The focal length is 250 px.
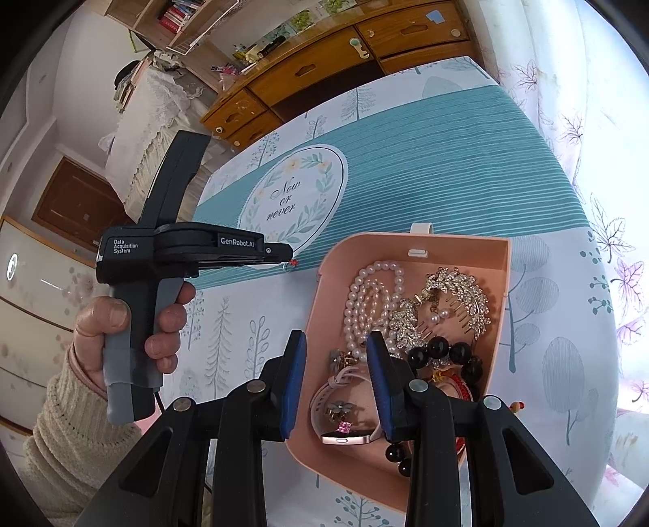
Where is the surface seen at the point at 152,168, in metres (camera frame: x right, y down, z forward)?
(-1.155, -0.703, 1.143)

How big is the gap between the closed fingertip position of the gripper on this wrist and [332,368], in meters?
0.08

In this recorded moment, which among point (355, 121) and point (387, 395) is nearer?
point (387, 395)

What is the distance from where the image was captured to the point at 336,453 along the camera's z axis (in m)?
0.17

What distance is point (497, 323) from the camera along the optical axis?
14.4 cm

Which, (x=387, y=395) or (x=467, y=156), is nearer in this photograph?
(x=387, y=395)

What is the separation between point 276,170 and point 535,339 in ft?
1.35

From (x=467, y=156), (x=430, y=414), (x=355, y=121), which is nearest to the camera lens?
(x=430, y=414)

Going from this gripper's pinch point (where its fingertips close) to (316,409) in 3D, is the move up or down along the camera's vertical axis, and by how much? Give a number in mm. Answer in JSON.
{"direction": "down", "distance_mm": 70}

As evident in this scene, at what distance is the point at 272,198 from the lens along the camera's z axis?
353 mm

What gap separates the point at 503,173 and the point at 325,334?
0.715 feet

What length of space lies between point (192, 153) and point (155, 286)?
0.10m

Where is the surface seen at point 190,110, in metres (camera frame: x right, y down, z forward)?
(-0.775, -0.905, 0.933)

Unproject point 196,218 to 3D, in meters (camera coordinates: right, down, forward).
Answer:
(-0.337, -0.146, 0.524)

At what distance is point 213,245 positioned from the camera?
138 mm

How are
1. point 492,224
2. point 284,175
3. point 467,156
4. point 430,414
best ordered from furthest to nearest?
point 284,175
point 467,156
point 492,224
point 430,414

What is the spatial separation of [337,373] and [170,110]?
1.46 meters

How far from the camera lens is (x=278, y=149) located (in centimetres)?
40.7

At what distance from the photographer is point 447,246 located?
15.2cm

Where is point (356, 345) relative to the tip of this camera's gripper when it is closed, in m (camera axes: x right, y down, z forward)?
(0.016, 0.018, 0.068)

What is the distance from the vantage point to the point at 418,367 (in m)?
0.15

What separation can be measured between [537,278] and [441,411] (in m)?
0.15

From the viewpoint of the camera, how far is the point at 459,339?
157 mm

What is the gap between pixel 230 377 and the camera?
27.8 centimetres

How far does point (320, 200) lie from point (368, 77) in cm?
75.3

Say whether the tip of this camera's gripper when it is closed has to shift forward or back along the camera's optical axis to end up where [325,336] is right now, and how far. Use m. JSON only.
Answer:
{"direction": "forward", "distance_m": 0.064}

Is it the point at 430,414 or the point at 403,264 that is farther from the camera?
the point at 403,264
